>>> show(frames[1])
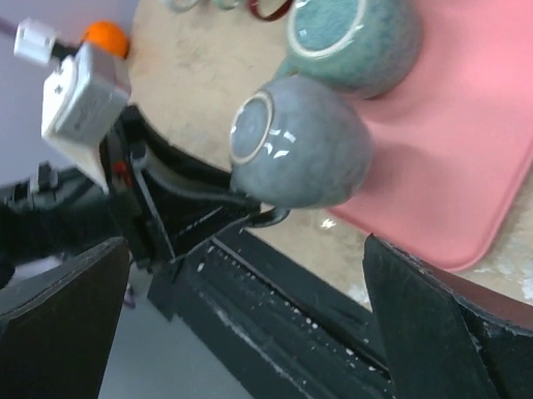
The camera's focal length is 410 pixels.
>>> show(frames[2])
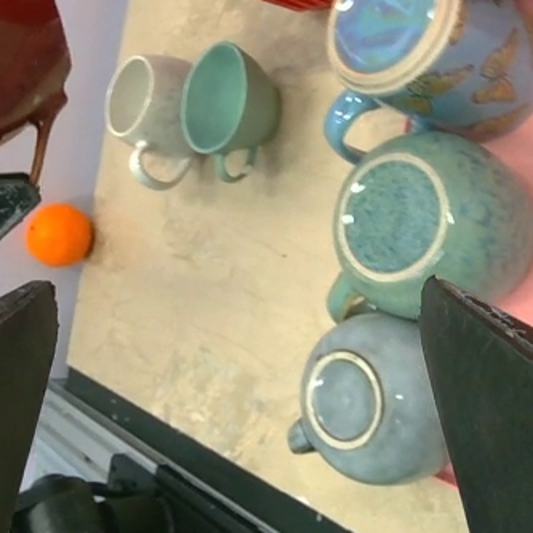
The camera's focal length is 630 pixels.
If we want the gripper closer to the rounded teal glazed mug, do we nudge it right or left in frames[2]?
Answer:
right
